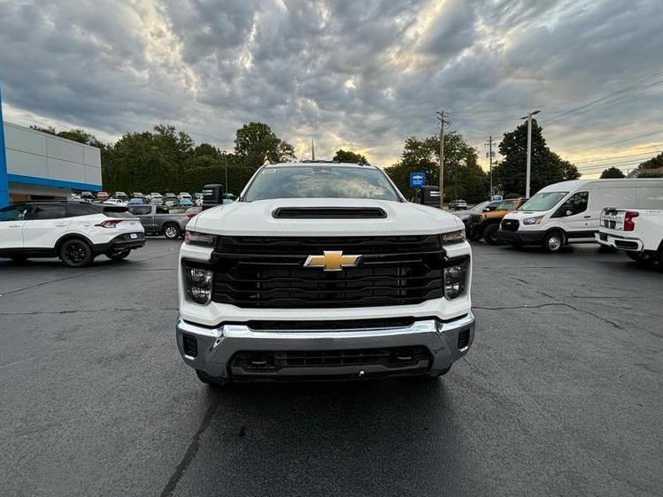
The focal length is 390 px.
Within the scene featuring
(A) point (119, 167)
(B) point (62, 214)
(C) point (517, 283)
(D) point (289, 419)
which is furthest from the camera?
(A) point (119, 167)

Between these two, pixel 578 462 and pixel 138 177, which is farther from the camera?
pixel 138 177

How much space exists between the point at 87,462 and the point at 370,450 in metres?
1.65

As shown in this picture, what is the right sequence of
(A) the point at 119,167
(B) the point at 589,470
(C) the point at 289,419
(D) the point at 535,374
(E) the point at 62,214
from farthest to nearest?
(A) the point at 119,167
(E) the point at 62,214
(D) the point at 535,374
(C) the point at 289,419
(B) the point at 589,470

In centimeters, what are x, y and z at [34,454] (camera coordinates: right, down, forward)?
(-178, 123, 240)

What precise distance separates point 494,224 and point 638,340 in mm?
11844

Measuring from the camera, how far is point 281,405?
292 cm

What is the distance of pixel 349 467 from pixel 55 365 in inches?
120

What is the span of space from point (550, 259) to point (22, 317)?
457 inches

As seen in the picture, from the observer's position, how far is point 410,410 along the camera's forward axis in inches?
112

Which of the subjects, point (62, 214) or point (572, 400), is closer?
point (572, 400)

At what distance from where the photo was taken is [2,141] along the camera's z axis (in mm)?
16814

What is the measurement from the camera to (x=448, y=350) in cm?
239

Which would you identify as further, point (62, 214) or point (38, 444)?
point (62, 214)

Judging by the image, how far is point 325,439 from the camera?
252 centimetres

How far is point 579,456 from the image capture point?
2320 mm

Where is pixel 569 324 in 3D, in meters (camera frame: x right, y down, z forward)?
(2.98, 0.95, 4.85)

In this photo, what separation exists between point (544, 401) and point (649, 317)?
3363 mm

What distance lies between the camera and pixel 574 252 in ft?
40.7

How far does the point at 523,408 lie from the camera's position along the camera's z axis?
9.44ft

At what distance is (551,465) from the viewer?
2.24 m

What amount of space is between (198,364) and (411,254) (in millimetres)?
1453

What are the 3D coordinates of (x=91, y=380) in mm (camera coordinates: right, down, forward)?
(-2033, 1119, 3383)
